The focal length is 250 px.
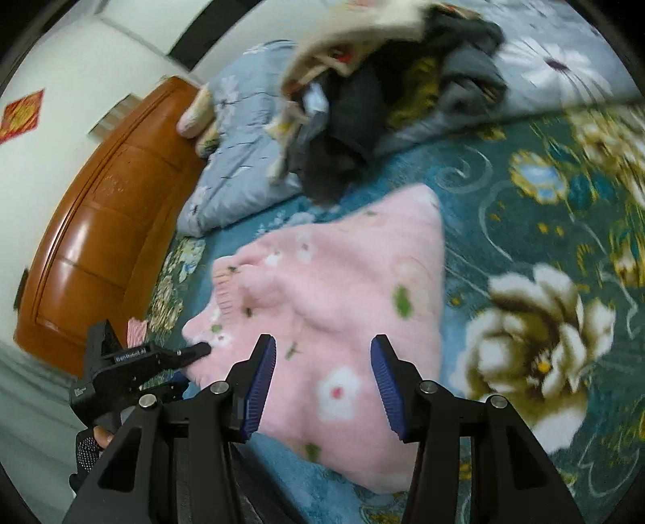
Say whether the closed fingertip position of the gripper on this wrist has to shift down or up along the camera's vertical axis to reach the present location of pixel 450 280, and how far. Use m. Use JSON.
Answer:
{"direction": "up", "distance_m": 0.034}

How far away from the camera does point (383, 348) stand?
0.107 m

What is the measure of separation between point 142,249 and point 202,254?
54.3cm

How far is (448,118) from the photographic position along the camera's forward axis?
0.242 meters

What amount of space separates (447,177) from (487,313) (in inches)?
5.84

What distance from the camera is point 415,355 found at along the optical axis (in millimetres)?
141

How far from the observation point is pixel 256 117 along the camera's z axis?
0.613 metres

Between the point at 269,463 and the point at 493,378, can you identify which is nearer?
the point at 493,378

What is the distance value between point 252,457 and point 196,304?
368 mm

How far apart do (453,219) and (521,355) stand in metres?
0.140

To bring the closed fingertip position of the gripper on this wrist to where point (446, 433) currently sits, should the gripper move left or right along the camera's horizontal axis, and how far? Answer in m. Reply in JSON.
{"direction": "right", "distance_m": 0.035}

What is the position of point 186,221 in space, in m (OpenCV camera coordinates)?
(-0.418, -0.174, 0.668)

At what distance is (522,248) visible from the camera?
0.158 meters

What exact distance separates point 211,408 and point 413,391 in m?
0.069

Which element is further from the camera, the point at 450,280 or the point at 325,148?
the point at 325,148

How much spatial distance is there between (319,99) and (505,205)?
227 millimetres

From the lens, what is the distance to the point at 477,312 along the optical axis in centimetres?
17.1

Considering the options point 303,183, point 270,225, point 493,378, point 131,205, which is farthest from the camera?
point 131,205

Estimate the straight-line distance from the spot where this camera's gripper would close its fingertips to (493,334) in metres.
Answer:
0.135

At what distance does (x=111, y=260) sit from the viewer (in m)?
0.759

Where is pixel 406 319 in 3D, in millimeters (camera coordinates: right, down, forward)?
(54, 27, 152)

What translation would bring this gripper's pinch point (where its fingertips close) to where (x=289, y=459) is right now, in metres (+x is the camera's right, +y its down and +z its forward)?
(-0.037, 0.164, 0.089)

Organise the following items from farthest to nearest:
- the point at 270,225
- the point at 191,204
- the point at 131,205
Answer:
the point at 131,205 > the point at 191,204 > the point at 270,225

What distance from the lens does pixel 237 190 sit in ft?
1.521

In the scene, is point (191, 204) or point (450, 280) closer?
point (450, 280)

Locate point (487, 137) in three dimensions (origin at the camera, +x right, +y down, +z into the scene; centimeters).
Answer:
(19.0, -16.1, 20.2)

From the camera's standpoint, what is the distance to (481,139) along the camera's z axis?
20.8 cm
